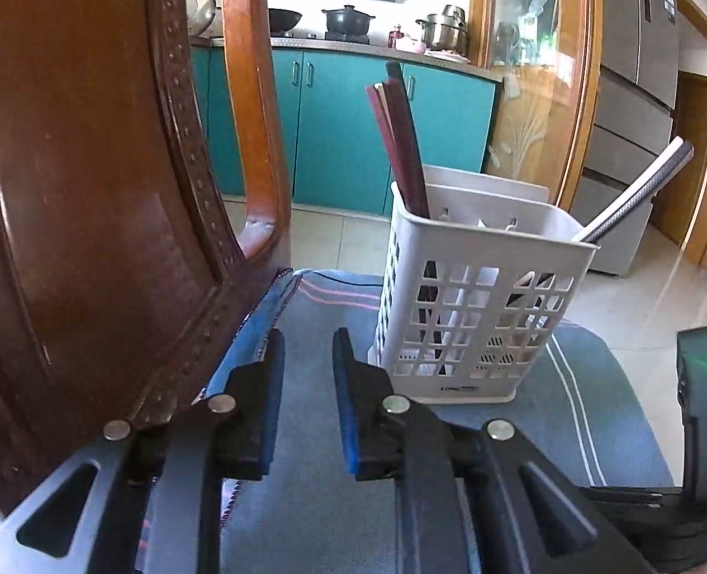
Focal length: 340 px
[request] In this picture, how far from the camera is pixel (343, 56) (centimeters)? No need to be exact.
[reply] Its depth is about 118cm.
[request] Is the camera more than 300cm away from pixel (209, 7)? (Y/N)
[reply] N
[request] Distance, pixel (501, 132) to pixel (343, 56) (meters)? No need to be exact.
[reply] 0.74m
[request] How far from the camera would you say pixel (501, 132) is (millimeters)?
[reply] 1281mm.
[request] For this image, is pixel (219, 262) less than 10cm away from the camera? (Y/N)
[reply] N
